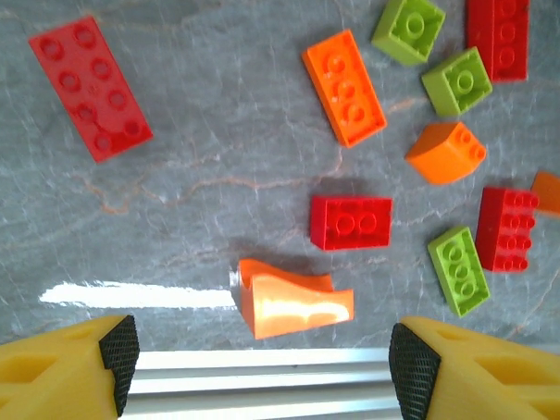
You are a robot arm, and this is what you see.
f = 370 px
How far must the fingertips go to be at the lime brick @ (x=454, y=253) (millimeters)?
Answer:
About 232 millimeters from the lime brick @ (x=454, y=253).
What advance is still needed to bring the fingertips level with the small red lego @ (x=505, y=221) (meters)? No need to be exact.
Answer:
Something like 0.17 meters.
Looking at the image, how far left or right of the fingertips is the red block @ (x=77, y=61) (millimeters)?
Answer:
Looks like 90 millimeters left.
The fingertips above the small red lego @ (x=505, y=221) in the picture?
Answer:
No.
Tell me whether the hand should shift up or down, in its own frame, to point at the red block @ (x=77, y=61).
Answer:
For pointing at the red block @ (x=77, y=61), the required vertical shift in the gripper frame is up.
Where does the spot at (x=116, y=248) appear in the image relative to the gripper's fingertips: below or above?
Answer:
In the image, the spot at (x=116, y=248) is above the gripper's fingertips.
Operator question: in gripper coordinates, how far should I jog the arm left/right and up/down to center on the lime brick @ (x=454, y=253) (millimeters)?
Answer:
The gripper should go 144 millimeters right and 85 millimeters down.
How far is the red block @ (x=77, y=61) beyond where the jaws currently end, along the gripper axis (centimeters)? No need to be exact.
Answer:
It's 11 centimeters.
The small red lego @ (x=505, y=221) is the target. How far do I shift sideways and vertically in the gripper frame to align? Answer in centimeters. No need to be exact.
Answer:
Shift 18 centimeters right and 6 centimeters down.
